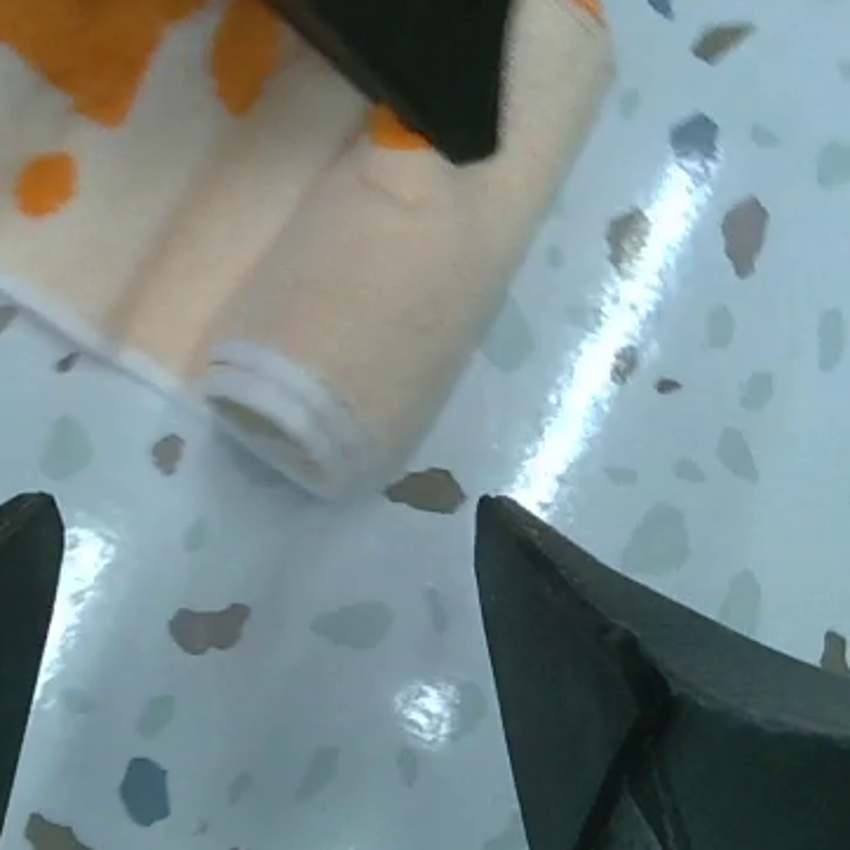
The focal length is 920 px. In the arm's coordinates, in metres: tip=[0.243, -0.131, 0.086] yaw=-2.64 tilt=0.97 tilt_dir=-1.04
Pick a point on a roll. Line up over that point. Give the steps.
Roll: pixel (280, 409)
Spot straight below the gripper: (288, 505)
Gap right in the image ≈ 0.001 m
Gap up in the image ≈ 0.020 m
Image right, in the arm's axes = (cos(yaw), sin(yaw)) = (cos(-2.64), sin(-2.64)) = (-0.877, -0.481)
Image up, in the arm's axes = (-sin(yaw), cos(yaw)) = (0.481, -0.877)
Move = gap right × image right + gap up × image up = 0.001 × (-0.877, -0.481) + 0.020 × (0.481, -0.877) = (0.009, -0.018) m
New position = tip + move = (0.243, -0.131) + (0.009, -0.018) = (0.252, -0.149) m
Distance to move = √(0.009² + (-0.018)²) = 0.02012 m
Lined up before moving (within 0.02 m)? 0.02012 ≥ 0.02, so no
